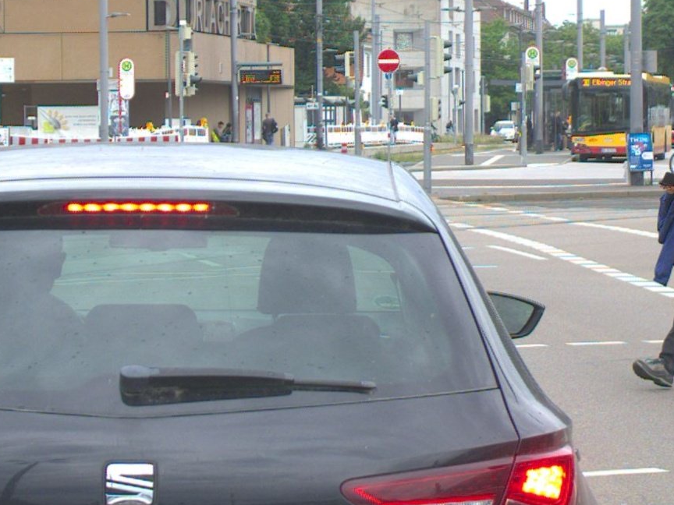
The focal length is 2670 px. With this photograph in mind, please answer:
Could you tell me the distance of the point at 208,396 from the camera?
14.3ft

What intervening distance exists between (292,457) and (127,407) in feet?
0.92

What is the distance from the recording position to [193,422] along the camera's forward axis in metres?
4.37

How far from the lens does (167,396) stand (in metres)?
4.35

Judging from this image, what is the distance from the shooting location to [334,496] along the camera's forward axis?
14.3ft

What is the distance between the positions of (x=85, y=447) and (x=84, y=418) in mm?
54

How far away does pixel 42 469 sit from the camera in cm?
433

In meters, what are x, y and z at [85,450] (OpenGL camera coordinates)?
(-0.41, -0.32, -4.33)

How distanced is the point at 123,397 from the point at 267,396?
9.7 inches

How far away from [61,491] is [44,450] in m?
0.08

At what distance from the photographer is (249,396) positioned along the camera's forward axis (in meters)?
4.39

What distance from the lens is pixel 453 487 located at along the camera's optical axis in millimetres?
4422

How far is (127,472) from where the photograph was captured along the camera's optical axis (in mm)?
4308

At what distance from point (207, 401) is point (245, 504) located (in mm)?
195

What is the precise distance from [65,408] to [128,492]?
0.56 feet

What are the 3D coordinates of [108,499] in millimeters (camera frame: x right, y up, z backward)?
(-364, -391, -4271)

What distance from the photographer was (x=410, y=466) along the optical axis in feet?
14.5

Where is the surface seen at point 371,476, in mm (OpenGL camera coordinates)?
(57, -365, -4396)
